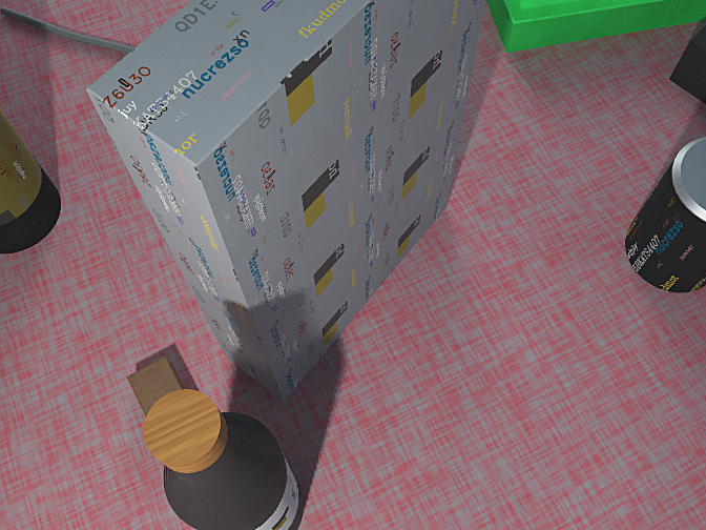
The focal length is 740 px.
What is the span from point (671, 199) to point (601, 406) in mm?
155

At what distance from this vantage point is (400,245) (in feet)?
1.81

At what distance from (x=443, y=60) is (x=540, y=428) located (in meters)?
0.27

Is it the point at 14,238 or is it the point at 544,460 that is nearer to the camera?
the point at 544,460

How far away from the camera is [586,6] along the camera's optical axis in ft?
2.27

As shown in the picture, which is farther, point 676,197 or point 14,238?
point 14,238

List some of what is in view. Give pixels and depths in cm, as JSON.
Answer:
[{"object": "can", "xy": [703, 213], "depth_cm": 47.3}, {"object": "box", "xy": [292, 157], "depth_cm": 31.9}, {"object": "bottle", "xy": [221, 466], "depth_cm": 31.8}]

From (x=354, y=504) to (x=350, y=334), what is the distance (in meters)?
0.12

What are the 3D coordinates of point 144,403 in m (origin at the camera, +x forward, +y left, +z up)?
(0.512, 0.142, -0.094)

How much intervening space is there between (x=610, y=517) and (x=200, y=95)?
39.5 cm

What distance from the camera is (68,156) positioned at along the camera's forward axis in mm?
630

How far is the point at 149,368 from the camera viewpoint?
523 mm

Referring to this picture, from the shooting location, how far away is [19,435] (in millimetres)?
529

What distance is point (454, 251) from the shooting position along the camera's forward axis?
585 mm

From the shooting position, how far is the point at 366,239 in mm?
473

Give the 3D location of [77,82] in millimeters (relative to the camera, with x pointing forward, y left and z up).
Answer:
(664, 242, 160)

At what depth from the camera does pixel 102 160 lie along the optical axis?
62.8cm
